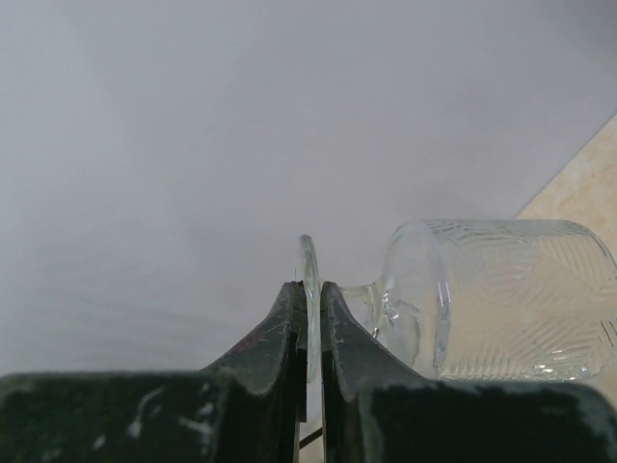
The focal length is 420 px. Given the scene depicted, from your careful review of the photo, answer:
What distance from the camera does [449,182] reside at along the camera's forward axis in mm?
557

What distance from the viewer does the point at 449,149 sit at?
20.73 inches

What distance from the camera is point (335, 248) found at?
608mm

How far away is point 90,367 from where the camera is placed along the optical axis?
2.333ft

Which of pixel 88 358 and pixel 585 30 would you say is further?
pixel 88 358

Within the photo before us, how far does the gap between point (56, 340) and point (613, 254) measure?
781 mm

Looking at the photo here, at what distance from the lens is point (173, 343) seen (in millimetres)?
698

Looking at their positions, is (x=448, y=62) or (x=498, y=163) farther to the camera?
(x=498, y=163)

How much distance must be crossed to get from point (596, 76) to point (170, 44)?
48.9 cm

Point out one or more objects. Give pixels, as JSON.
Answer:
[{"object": "wine glass", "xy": [509, 299]}]

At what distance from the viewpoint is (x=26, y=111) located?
450 mm

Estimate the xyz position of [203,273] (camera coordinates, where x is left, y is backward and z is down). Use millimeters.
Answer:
(151, -612, 61)

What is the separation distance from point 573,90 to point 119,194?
0.569 metres

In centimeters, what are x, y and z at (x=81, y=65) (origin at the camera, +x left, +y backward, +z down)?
(22.9, -42.8, -16.8)

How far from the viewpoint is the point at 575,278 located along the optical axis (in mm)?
139

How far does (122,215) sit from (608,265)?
0.527m

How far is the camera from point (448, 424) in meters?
0.031

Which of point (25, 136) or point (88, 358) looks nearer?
point (25, 136)
